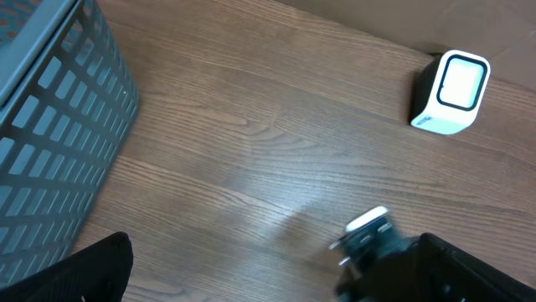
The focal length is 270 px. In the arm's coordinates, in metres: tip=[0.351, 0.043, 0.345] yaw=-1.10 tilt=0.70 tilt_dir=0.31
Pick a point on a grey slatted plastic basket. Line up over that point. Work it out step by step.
Grey slatted plastic basket: at (69, 109)
Going straight down, the gripper lands at: (237, 224)
Offset right in the picture ≈ -0.171 m
Offset up in the picture ≈ 0.108 m
Picture right, in the arm's axes = (cos(yaw), sin(yaw)) = (cos(-1.10), sin(-1.10)) = (0.454, -0.891)
Picture up, in the arm's axes = (-sin(yaw), cos(yaw)) = (0.891, 0.454)
Move = offset right · picture right + offset up · picture up = -0.171 · (0.454, -0.891) + 0.108 · (0.891, 0.454) = (0.019, 0.201) m
Target = tip + move = (0.351, 0.043) + (0.019, 0.201) = (0.370, 0.244) m
Distance to move = √(0.019² + 0.201²) = 0.202 m
Lined up before moving (within 0.02 m)? 0.202 ≥ 0.02, so no
